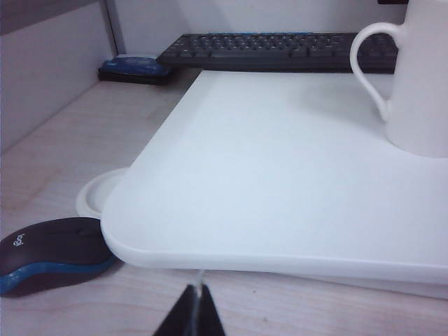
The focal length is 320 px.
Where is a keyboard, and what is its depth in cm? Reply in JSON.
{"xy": [263, 52], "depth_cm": 45.5}
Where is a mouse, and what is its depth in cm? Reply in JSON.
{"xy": [61, 252], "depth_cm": 23.9}
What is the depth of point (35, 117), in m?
0.465
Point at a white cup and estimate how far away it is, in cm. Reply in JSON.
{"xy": [414, 113], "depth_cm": 26.7}
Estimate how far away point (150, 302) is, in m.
0.235
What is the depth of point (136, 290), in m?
0.243
